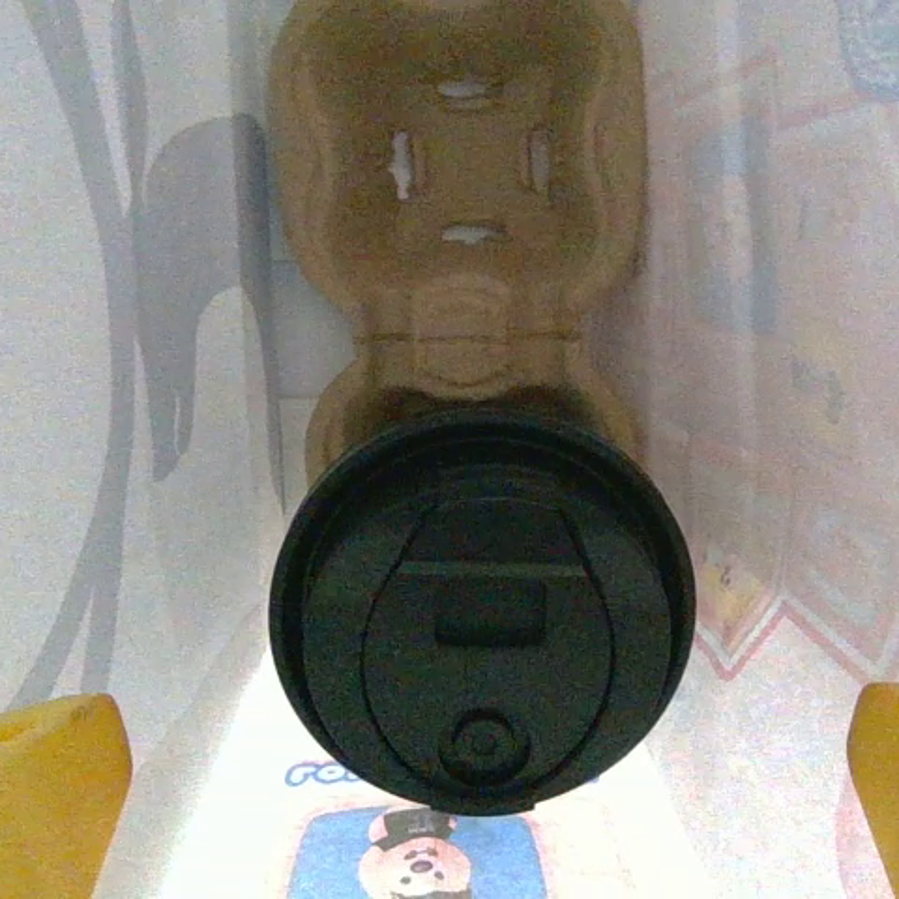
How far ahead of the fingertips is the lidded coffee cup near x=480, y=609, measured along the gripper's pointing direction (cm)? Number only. 3.5
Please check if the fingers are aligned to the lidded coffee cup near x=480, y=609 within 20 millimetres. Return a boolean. true
